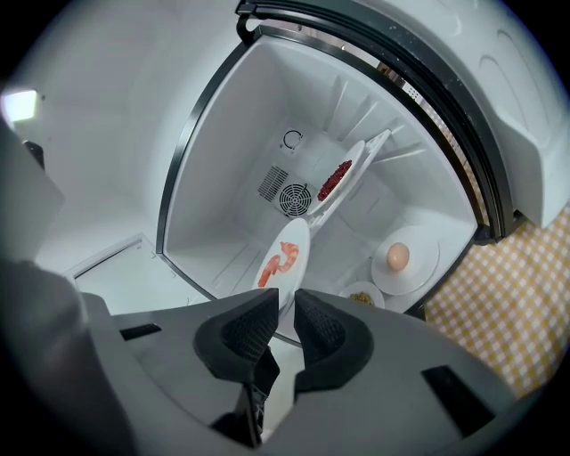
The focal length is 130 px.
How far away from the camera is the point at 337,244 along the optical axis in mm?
364

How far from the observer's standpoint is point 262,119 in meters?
0.21

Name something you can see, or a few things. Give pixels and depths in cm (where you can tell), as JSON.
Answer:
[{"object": "plate", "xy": [287, 259]}, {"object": "egg", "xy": [403, 261], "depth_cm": 20.7}, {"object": "small dish", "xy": [360, 297], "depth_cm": 25.8}]

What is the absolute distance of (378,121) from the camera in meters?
0.13

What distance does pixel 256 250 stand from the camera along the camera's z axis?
1.234 feet

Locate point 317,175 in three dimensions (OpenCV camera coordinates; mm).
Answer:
(75, -124, 315)

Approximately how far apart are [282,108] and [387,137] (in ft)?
0.69

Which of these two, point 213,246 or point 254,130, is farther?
point 213,246

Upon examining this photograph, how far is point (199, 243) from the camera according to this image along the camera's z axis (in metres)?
0.26

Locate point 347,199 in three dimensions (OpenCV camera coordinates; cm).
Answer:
(15.6, -6.5, 32.4)

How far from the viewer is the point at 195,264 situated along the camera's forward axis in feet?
0.74

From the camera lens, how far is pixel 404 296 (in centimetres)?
17.9

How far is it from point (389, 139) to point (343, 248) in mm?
292

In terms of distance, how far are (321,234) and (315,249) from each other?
50 millimetres

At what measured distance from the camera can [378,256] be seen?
11.04 inches

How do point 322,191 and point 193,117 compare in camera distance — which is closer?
point 193,117

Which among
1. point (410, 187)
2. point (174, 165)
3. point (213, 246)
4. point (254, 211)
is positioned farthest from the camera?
point (254, 211)

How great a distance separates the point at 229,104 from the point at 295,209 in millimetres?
260
